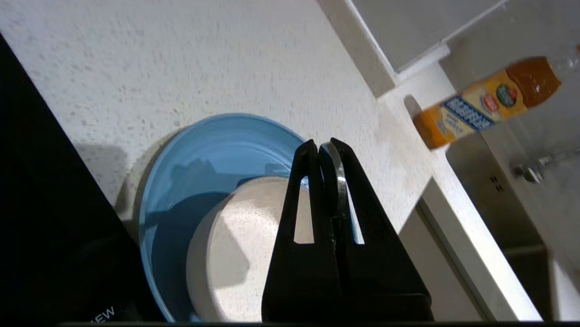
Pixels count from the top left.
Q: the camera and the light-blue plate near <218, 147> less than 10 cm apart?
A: no
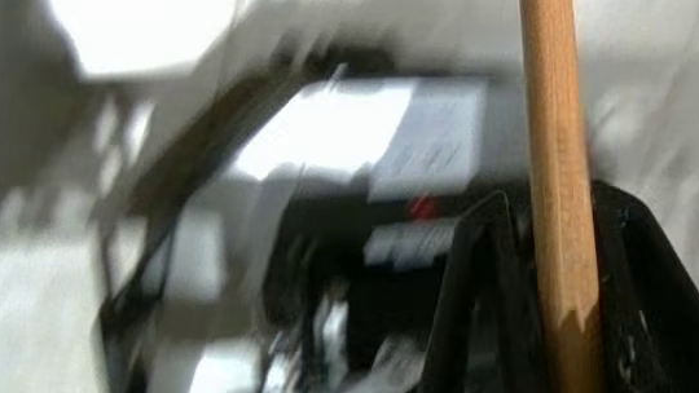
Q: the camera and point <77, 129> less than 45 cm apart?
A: no
